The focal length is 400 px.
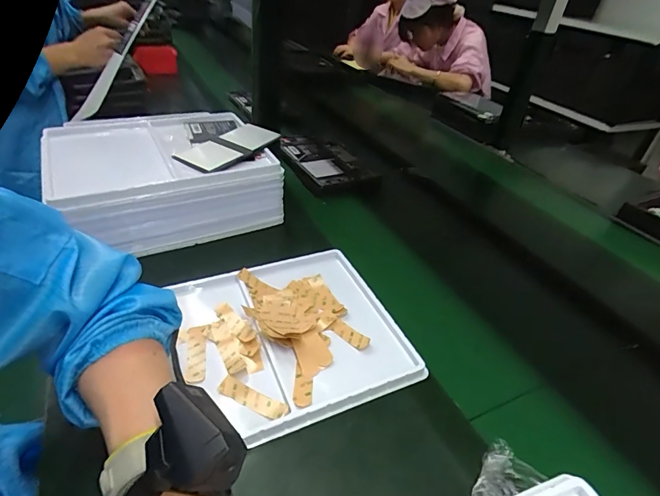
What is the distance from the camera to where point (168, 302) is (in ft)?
1.18

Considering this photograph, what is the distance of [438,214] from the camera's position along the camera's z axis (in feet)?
2.94

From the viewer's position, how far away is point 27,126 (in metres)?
1.01

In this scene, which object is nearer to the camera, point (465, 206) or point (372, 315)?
point (372, 315)

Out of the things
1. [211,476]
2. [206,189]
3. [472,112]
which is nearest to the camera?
[211,476]

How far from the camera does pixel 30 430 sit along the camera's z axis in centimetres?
43.5

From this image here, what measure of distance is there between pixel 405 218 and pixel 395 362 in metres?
0.51

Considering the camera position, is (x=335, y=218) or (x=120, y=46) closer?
(x=335, y=218)

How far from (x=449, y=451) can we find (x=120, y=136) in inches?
26.81

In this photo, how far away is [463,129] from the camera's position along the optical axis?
1263 mm

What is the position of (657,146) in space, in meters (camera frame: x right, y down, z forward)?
(1.576, -0.487, 1.900)

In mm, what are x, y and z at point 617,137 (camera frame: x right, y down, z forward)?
(1552, -595, 2134)

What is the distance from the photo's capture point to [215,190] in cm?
60.1

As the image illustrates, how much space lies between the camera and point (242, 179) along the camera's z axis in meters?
0.61

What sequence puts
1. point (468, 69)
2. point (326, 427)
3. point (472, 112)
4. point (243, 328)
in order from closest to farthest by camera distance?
1. point (326, 427)
2. point (243, 328)
3. point (472, 112)
4. point (468, 69)

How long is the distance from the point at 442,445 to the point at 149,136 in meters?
0.65

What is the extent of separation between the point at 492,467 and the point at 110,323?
1.182ft

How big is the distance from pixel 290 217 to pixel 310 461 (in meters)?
0.44

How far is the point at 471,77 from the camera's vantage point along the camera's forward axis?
1.55 m

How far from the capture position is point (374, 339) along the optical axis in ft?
1.60

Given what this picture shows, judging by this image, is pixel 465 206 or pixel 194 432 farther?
pixel 465 206

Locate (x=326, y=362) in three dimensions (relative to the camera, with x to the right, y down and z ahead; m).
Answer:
(-0.004, 0.130, 0.451)

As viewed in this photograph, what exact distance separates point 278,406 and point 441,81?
4.275 feet
